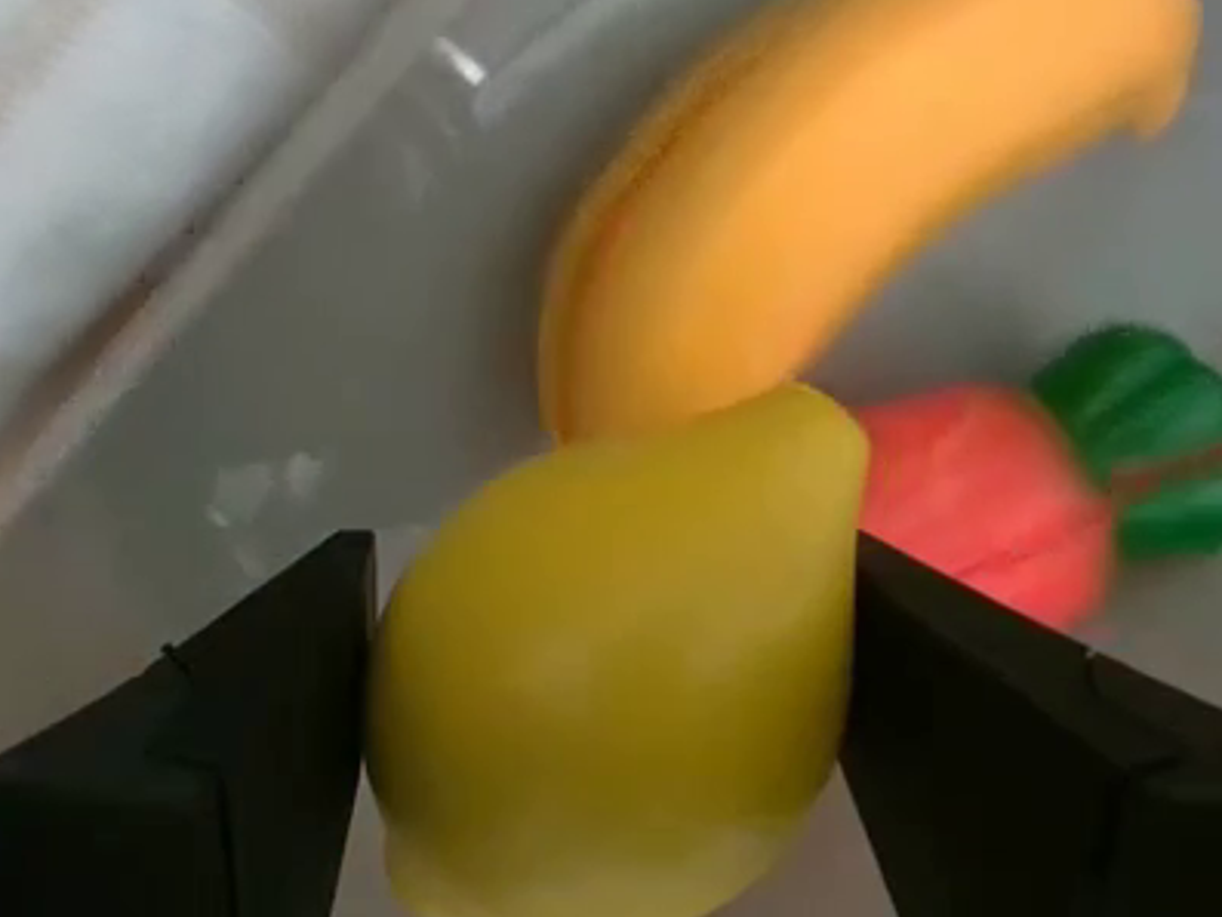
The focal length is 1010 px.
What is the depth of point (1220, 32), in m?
0.142
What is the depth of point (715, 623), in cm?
7.2
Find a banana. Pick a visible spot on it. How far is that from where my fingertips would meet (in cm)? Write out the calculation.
Where the fingertips would meet: pixel (591, 576), depth ≈ 10.9 cm
Banana: pixel (937, 72), depth ≈ 10.5 cm
Ahead = object depth - fingertip depth = 10.5 - 10.9 = -0.4 cm
Right of the fingertips ≈ 3.6 cm
Down from the fingertips ≈ -5.4 cm
Total distance = √(ahead² + right² + down²) = √((-0.4)² + 3.6² + (-5.4)²) = 6.5 cm
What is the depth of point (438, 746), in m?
0.073
